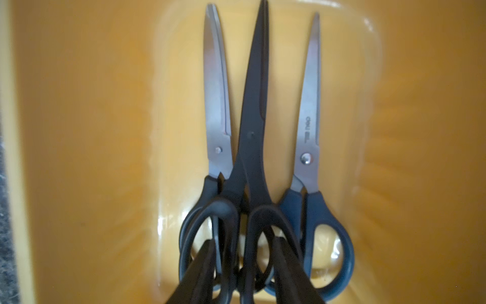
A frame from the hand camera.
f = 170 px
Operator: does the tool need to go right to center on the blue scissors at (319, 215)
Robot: Yes
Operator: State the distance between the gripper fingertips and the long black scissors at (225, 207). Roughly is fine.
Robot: Approximately 2cm
